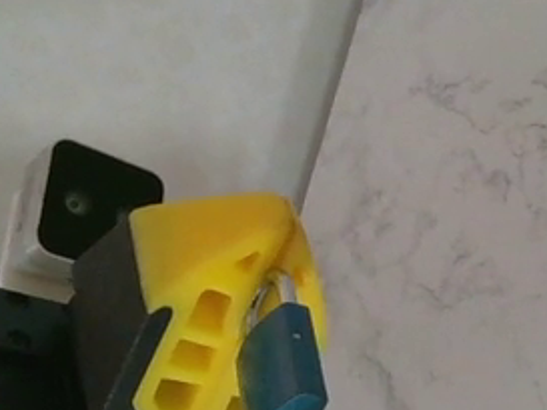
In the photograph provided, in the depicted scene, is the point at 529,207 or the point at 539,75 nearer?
the point at 529,207

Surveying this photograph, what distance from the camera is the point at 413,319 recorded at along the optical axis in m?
0.42

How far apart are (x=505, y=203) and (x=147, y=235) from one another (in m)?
0.22

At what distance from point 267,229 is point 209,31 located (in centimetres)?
53.2

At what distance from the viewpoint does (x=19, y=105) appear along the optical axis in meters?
0.65

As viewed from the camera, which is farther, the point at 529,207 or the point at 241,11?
the point at 241,11

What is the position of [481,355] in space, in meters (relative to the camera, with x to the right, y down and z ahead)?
(0.095, 0.069, 0.349)

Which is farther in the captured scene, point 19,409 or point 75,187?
point 75,187

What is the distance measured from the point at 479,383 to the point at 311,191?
1.031 feet

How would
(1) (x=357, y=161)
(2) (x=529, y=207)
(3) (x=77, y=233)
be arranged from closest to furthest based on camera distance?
1. (3) (x=77, y=233)
2. (2) (x=529, y=207)
3. (1) (x=357, y=161)

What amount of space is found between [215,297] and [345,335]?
0.32 metres

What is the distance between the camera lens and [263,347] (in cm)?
17.3

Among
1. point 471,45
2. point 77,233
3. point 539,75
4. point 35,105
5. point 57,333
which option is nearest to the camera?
point 57,333

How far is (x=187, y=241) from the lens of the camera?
190 mm

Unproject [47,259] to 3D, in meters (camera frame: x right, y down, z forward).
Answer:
(-0.069, 0.017, 0.251)

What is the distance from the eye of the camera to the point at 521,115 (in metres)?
0.38

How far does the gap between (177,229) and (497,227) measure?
0.22m

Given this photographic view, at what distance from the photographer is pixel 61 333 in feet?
0.75

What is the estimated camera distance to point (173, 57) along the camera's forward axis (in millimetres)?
687

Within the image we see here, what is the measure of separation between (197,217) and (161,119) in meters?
0.50

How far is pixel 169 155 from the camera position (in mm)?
692

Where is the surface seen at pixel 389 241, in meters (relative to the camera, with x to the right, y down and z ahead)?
(0.071, 0.022, 0.476)

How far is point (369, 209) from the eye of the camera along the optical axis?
52.0cm
